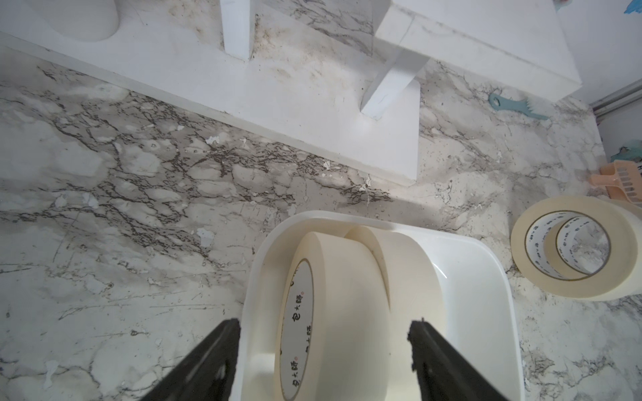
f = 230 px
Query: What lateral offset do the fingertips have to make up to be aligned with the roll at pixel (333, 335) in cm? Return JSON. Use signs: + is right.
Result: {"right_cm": 0.4}
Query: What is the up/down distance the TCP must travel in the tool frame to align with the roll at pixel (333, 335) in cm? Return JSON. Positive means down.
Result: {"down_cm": 0.4}
